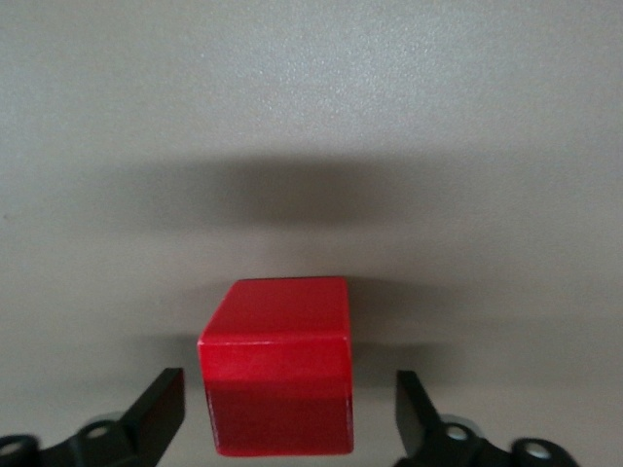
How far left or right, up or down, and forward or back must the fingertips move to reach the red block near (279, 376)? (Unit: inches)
Left by 0.0 inches, up by 0.8 inches, back by 1.6 inches.
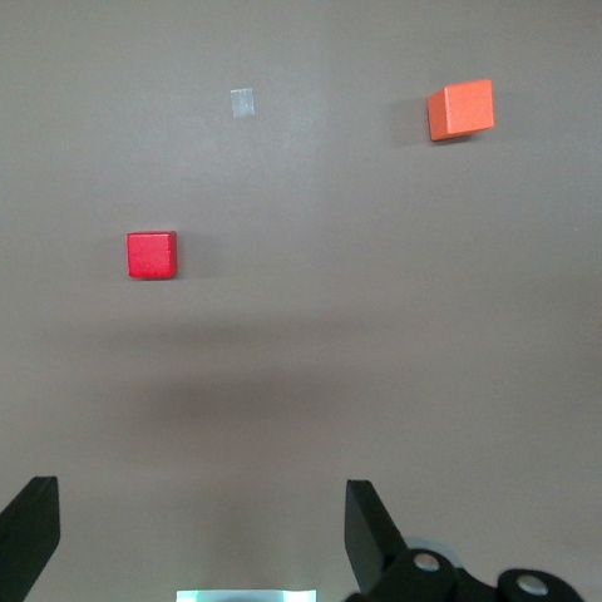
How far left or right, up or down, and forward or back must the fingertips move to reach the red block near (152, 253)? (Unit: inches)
Left by 3.2 inches, up by 3.4 inches, forward by 15.0 inches.
